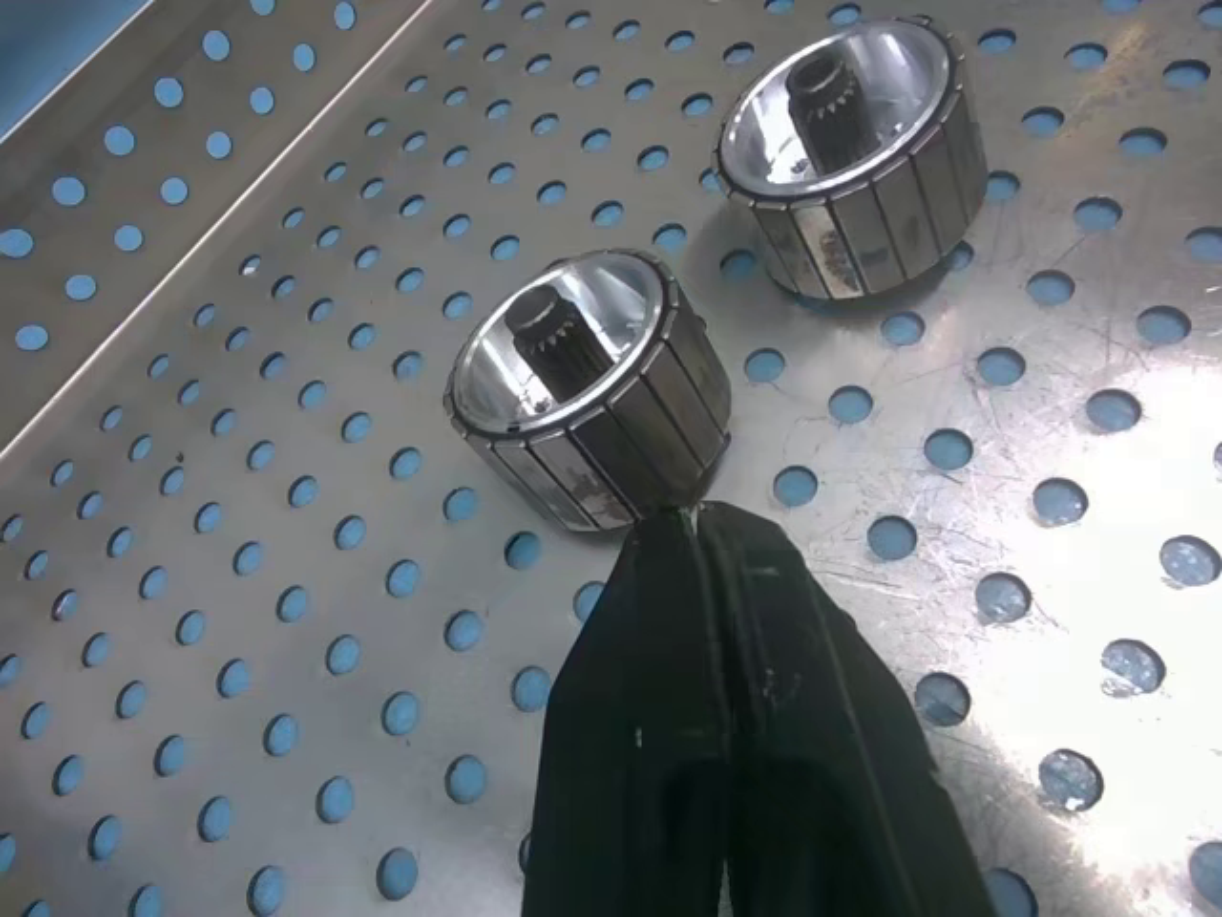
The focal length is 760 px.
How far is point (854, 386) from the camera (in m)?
0.116
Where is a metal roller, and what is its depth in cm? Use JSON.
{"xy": [575, 438], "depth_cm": 10.0}
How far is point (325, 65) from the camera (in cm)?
19.5
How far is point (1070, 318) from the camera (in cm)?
10.9
